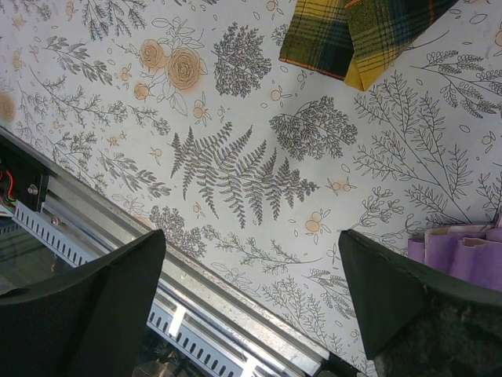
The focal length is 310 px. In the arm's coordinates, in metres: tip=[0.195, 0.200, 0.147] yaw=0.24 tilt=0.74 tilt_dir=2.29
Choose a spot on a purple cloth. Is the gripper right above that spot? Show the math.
Purple cloth: at (416, 245)
Where the gripper would land: (314, 179)
Offset right in the image ≈ 0.086 m
Offset up in the image ≈ -0.047 m
Image right, in the arm's axes = (cos(yaw), sin(yaw)) = (cos(0.24), sin(0.24)) = (0.971, 0.238)
Image up, in the arm's axes = (-sin(yaw), cos(yaw)) = (-0.238, 0.971)
Move = offset right × image right + offset up × image up = 0.086 × (0.971, 0.238) + (-0.047) × (-0.238, 0.971) = (0.095, -0.025) m
Target = tip + move = (0.195, 0.200) + (0.095, -0.025) = (0.290, 0.175) m
Distance to move = √(0.095² + (-0.025)²) = 0.098 m
Lined up (within 0.02 m)? 0.098 ≥ 0.02, so no
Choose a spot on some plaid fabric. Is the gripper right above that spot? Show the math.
Plaid fabric: at (346, 39)
Where the gripper would land: (314, 179)
Offset right in the image ≈ 0.023 m
Offset up in the image ≈ 0.111 m
Image right, in the arm's axes = (cos(yaw), sin(yaw)) = (cos(0.24), sin(0.24)) = (0.971, 0.238)
Image up, in the arm's axes = (-sin(yaw), cos(yaw)) = (-0.238, 0.971)
Move = offset right × image right + offset up × image up = 0.023 × (0.971, 0.238) + 0.111 × (-0.238, 0.971) = (-0.004, 0.113) m
Target = tip + move = (0.195, 0.200) + (-0.004, 0.113) = (0.191, 0.313) m
Distance to move = √((-0.004)² + 0.113²) = 0.113 m
Lined up (within 0.02 m)? 0.113 ≥ 0.02, so no
